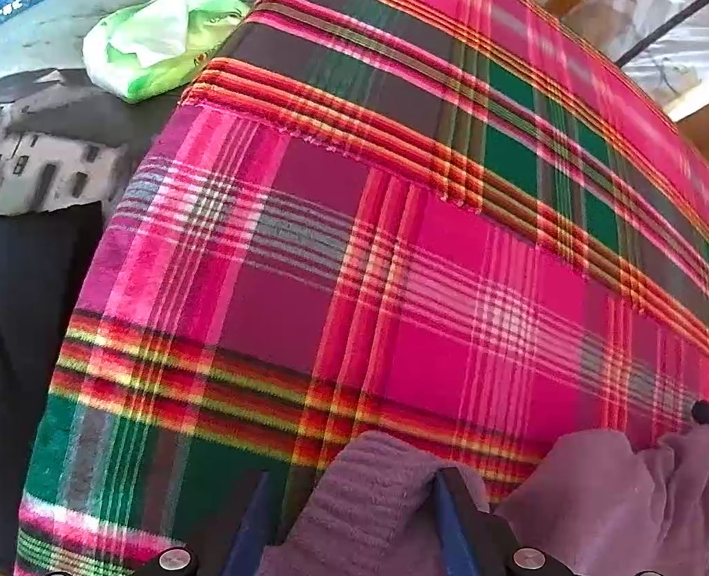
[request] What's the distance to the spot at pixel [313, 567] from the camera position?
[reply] Looks like 10.3 centimeters.
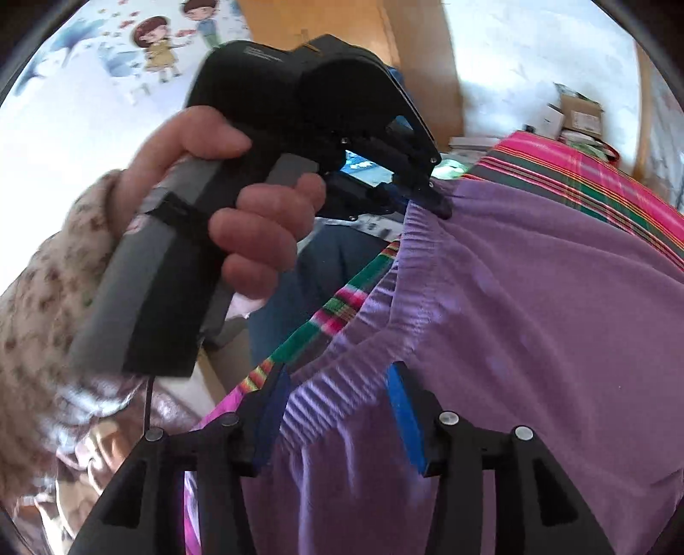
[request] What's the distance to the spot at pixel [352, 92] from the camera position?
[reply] Looks like 8.2 centimeters.
